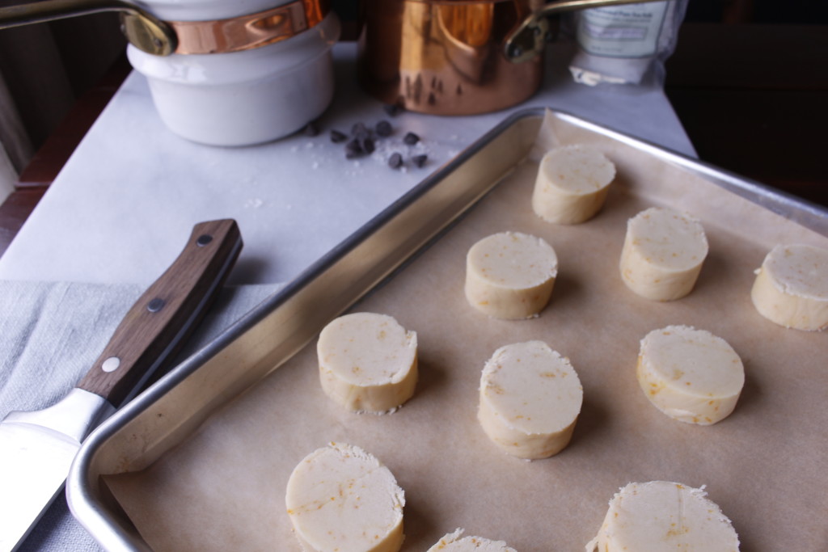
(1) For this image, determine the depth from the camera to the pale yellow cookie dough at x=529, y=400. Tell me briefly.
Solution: Estimated at 45.5 centimeters.
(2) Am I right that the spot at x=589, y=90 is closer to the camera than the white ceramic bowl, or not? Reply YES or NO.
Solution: NO
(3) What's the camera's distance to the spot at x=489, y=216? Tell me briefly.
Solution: Estimated at 56.5 centimeters.
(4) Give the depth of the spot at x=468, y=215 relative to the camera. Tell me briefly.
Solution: It's about 56.3 centimeters away.
